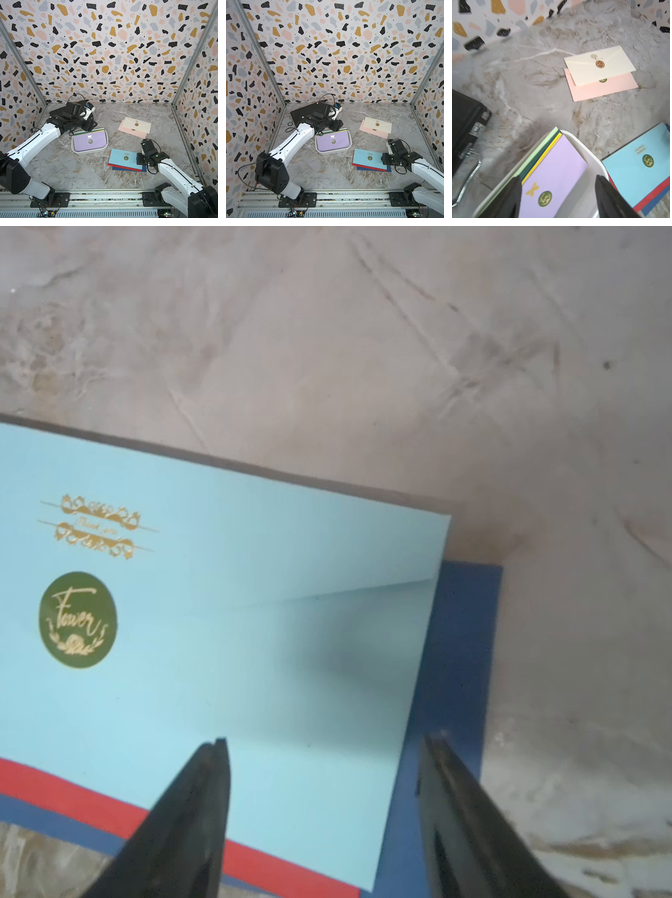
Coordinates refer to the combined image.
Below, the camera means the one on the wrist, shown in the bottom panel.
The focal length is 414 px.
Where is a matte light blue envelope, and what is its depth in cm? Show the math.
Pixel: (187, 670)
Opposite edges: (82, 786), (153, 454)
Apparent span = sqrt((153 - 82)**2 + (786 - 454)**2) = 340 px
Actual span ~ 11.1 cm
Distance from the camera = focal length * actual span / apparent span = 414 * 11.1 / 340 = 13.5 cm
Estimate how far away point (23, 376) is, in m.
0.145
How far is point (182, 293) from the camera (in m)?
0.133
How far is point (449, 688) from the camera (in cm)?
12.2
